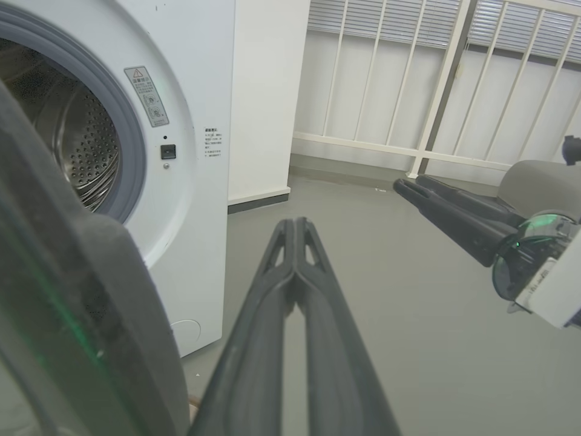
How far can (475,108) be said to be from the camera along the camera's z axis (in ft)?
5.89

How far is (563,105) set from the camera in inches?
65.52

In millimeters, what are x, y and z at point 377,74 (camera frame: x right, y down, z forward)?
(532, -879, 1780)

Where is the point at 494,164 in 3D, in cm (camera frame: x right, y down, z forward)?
(136.0, -35.6, 191.9)

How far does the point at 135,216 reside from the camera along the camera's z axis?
0.47 metres

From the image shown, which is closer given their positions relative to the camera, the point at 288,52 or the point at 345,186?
the point at 288,52

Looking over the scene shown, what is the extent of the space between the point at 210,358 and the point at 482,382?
651 millimetres

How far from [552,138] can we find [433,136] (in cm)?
72.9

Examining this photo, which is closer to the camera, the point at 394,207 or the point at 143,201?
the point at 143,201

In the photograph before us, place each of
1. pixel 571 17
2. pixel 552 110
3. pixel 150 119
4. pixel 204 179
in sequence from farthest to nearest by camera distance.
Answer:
pixel 552 110 → pixel 571 17 → pixel 204 179 → pixel 150 119

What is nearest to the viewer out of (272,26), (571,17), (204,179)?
(204,179)

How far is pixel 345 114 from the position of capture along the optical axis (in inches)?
76.55

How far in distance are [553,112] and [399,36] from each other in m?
1.05

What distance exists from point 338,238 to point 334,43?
4.111ft

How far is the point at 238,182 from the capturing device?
127.4cm

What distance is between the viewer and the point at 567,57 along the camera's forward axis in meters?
1.54

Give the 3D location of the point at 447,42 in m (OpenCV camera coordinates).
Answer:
(0.895, -1.002, 1.625)

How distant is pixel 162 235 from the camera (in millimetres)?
510

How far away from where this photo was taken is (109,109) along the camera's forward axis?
0.39 meters

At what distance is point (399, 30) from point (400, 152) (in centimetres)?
72.5

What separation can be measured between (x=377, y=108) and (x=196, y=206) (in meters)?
1.69

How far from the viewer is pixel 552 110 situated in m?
1.69

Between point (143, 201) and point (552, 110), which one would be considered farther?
point (552, 110)
